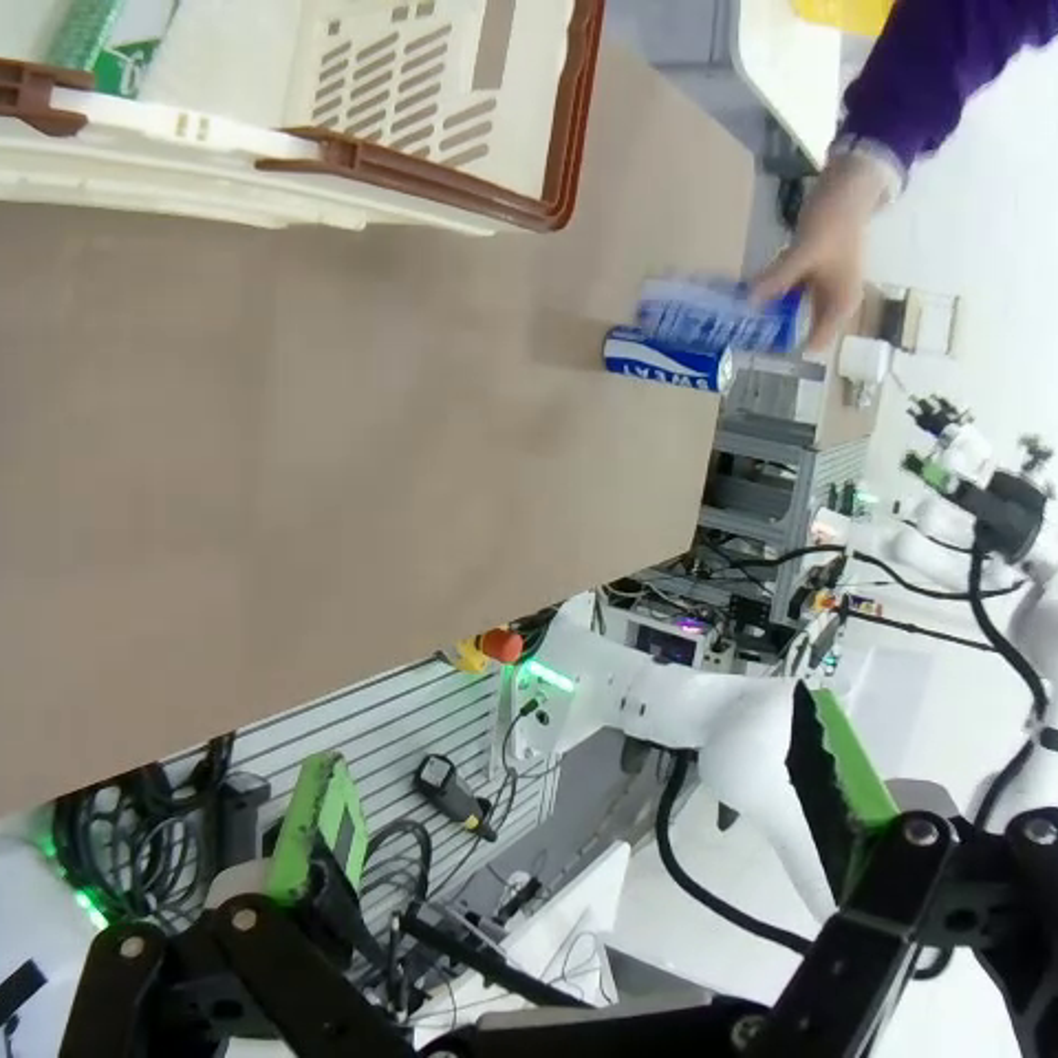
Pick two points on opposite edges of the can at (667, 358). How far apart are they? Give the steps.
Actual span: about 13.5 cm
Endpoints: (604, 345), (733, 373)
Span in the image = sqrt((733 - 604)^2 + (373 - 345)^2) = 132 px
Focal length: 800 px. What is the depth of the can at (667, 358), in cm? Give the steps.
Distance = focal length * actual span / span in the image = 800 * 13.5 / 132 = 81.8 cm
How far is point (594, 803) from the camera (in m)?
3.688
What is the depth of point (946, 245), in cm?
380.1
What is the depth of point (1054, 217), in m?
3.418
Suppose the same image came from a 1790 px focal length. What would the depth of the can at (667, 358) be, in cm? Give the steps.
Distance = focal length * actual span / span in the image = 1790 * 13.5 / 132 = 183.1 cm
